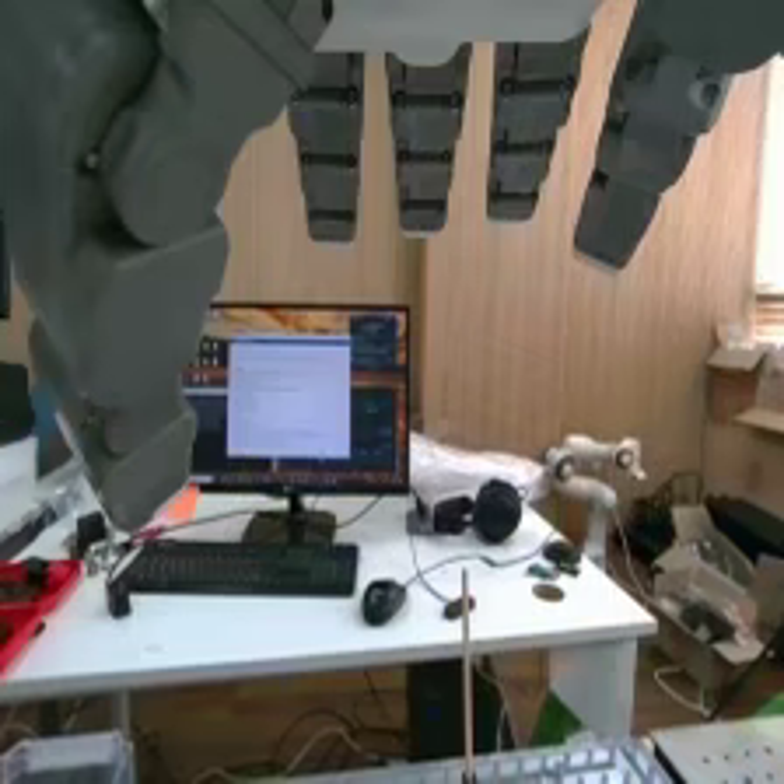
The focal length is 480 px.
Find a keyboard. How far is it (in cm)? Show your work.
Pixel: (166, 565)
Edges: (131, 566), (355, 571)
Size in the image = sqrt((355 - 131)**2 + (571 - 566)**2) = 224 px
True size ~ 42.4 cm
Distance from the camera = focal length * true size / size in the image = 480 * 42.4 / 224 = 90.9 cm
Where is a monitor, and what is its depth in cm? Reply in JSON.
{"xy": [292, 400], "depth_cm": 106.9}
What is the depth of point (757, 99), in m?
2.870
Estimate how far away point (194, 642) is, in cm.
73.0
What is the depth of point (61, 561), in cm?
86.8
